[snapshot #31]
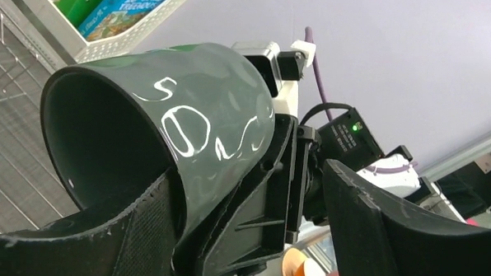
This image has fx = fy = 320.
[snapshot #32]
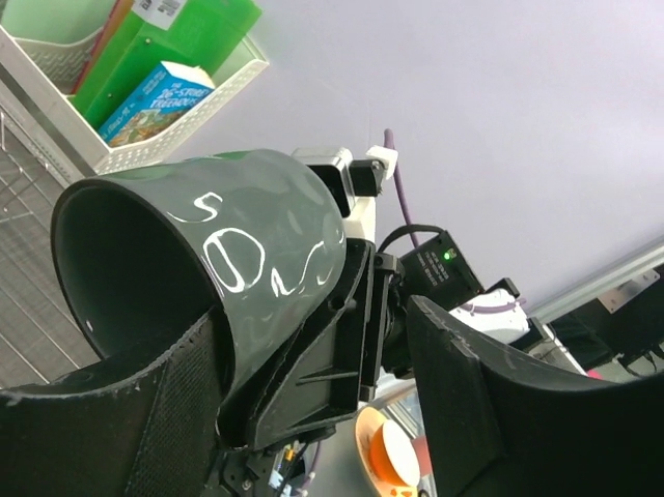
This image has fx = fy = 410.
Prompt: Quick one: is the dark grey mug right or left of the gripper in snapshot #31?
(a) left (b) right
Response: a

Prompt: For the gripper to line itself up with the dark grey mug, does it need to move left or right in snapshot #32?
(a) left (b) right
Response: a

